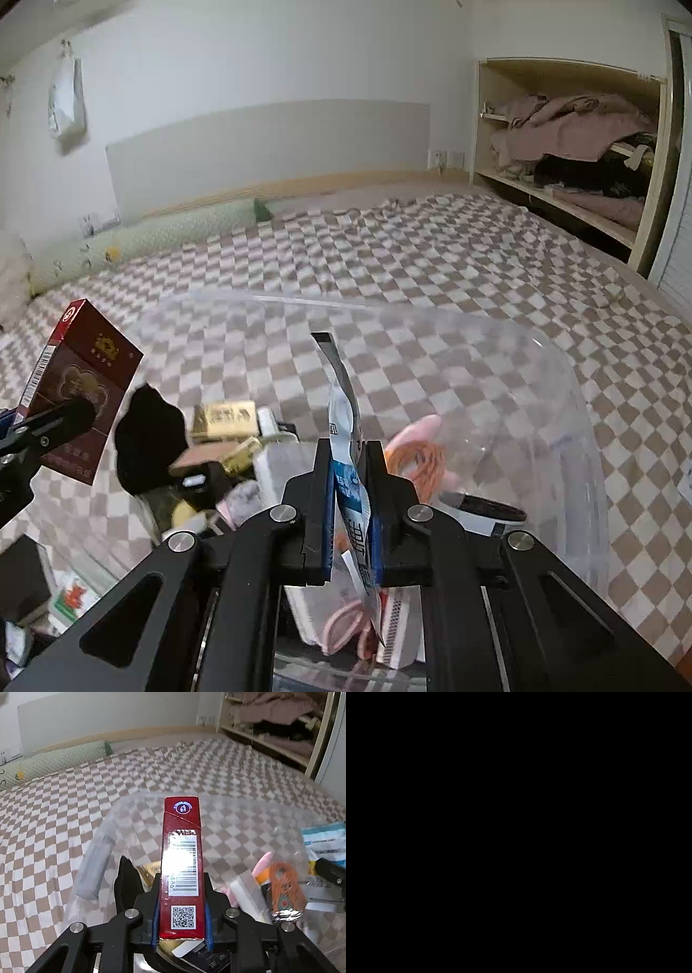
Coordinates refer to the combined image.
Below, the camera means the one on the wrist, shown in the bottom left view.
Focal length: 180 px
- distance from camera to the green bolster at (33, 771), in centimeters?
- 68.1 centimeters
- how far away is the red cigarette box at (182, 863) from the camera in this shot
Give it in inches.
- 3.8 inches
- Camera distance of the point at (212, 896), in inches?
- 3.6 inches
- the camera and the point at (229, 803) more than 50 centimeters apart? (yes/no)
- no
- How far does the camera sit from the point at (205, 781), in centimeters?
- 72.1 centimeters
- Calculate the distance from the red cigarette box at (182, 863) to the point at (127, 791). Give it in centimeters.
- 59.2 centimeters
